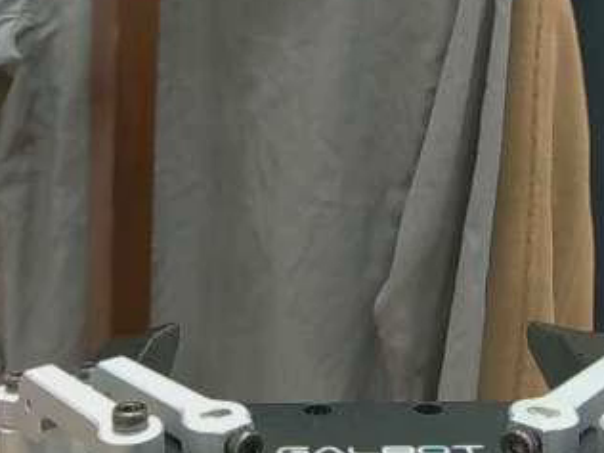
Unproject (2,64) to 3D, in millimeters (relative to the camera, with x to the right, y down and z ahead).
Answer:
(-229, -125, 573)

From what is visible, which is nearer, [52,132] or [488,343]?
[488,343]

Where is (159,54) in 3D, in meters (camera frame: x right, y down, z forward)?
(-0.110, -0.134, 0.577)

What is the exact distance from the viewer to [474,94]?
18.27 inches

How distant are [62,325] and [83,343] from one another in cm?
2.4

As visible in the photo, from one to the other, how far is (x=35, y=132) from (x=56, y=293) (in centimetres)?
13.1

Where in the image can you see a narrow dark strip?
(591, 98)

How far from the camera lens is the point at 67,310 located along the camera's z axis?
61.9cm

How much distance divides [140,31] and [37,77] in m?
0.11

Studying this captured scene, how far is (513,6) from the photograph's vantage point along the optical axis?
1.523 ft

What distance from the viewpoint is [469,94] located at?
1.513 ft

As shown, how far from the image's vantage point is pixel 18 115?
1.928 feet

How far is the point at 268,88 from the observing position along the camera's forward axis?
51.2 centimetres

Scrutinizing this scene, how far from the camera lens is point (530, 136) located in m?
0.47

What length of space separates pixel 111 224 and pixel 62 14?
0.18 metres

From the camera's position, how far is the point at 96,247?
0.57 m
